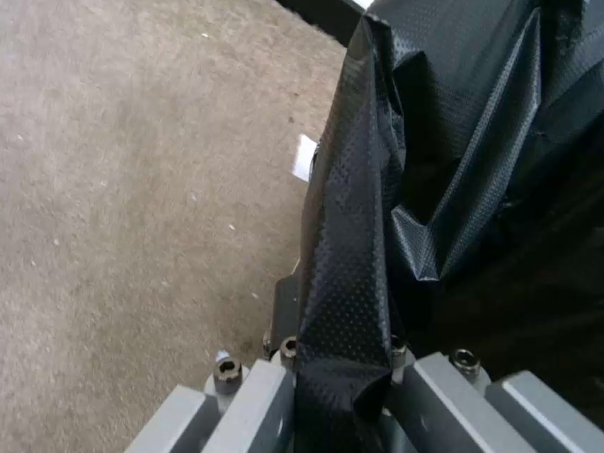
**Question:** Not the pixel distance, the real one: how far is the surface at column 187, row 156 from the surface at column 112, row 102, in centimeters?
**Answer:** 9.1 centimeters

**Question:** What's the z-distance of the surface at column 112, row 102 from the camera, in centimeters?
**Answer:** 38.4 centimeters

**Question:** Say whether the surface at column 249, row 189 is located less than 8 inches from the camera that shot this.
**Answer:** no

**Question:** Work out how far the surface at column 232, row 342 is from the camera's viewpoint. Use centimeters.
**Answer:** 35.1 centimeters

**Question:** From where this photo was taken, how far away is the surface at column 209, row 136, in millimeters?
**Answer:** 414 millimeters

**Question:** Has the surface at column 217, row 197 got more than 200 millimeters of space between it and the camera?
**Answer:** yes

